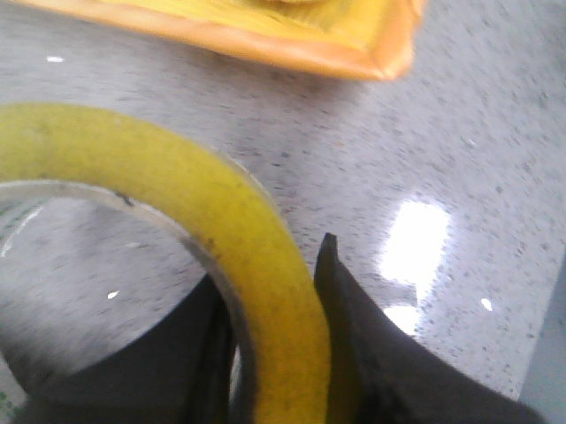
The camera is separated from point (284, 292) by 0.091 meters.
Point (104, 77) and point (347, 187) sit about 0.155 meters from each other.
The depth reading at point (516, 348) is 0.217 meters.
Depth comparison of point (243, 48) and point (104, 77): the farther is point (104, 77).
